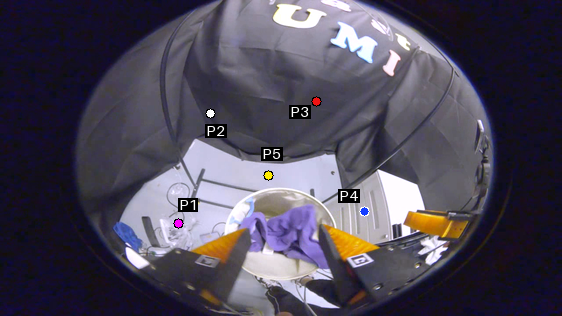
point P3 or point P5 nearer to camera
point P3
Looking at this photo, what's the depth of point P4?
about 602 millimeters
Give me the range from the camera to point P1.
about 682 millimeters
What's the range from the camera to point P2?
about 847 millimeters
